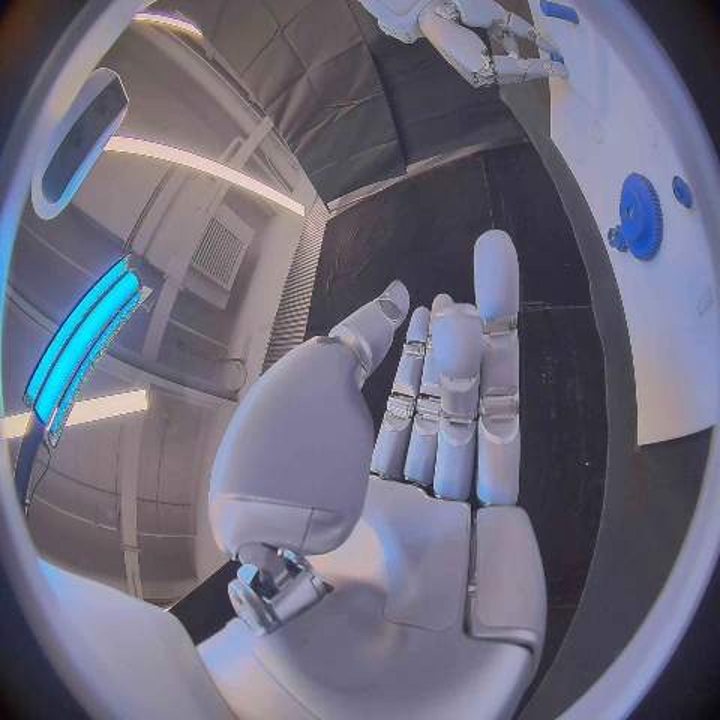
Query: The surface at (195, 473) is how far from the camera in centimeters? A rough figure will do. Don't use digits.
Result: one hundred thirty-one centimetres
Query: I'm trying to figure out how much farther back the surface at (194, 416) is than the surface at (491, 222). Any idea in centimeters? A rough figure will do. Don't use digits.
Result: sixty-six centimetres
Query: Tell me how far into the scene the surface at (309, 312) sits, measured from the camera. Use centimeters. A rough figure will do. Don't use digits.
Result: one hundred nineteen centimetres
